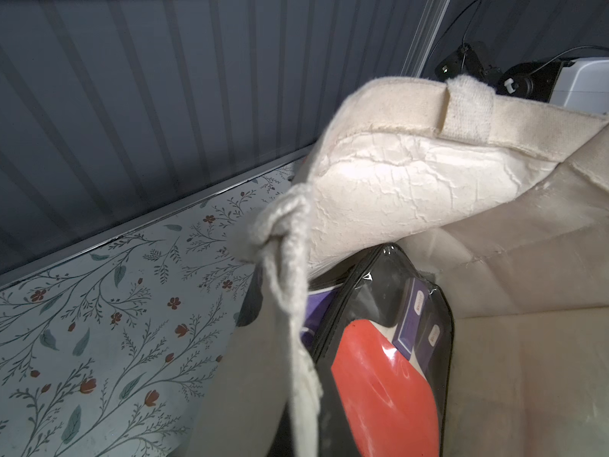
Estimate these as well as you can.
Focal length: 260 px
(1) Which is the more faraway one, the spot at pixel (322, 66) or the spot at pixel (60, 121)?
Solution: spot at pixel (322, 66)
(2) Need depth of the spot at pixel (84, 346) from the camera. I need it in inches.
Solution: 12.9
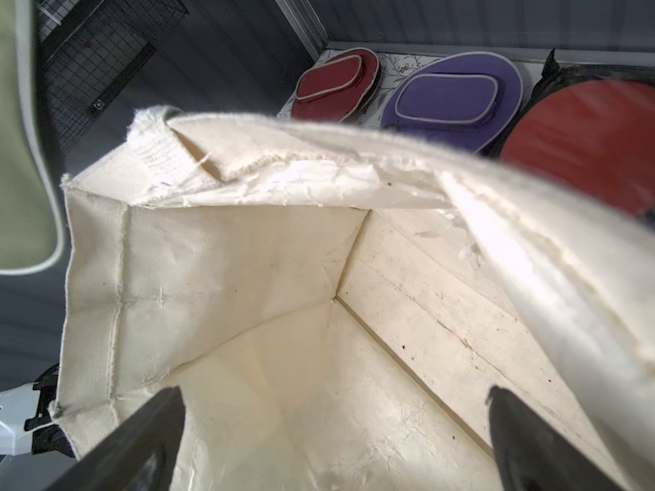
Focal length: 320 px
(3) Which is the more faraway one, the maroon cover @ (336, 80) or the red-and-black rectangular case @ (601, 140)?
Solution: maroon cover
(4) Need depth of the spot at pixel (351, 331) from the camera. I need it in inches.
Solution: 14.9
